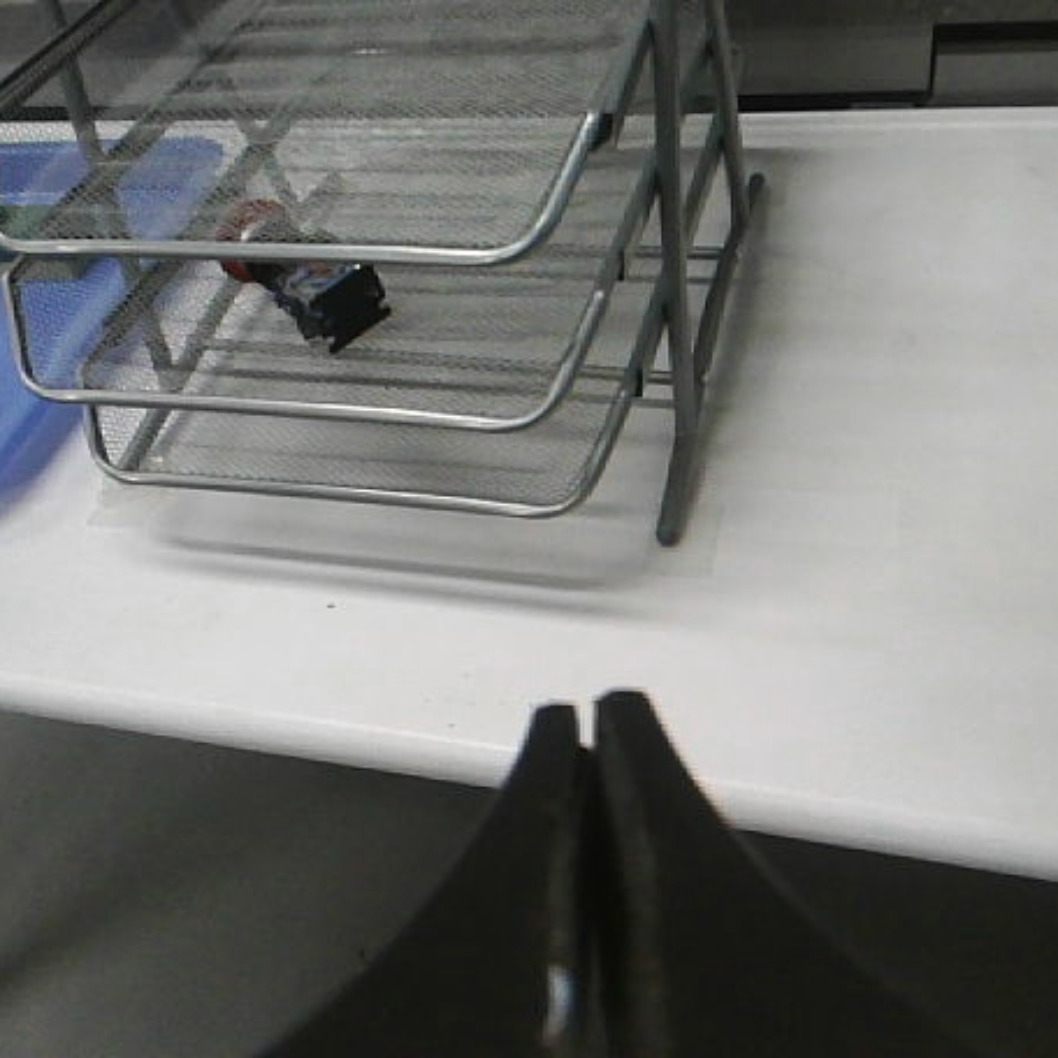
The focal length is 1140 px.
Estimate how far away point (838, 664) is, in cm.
44.4
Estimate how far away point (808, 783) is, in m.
0.412
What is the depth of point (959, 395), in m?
0.534
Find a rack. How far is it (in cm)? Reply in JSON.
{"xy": [465, 124], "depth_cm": 45.9}
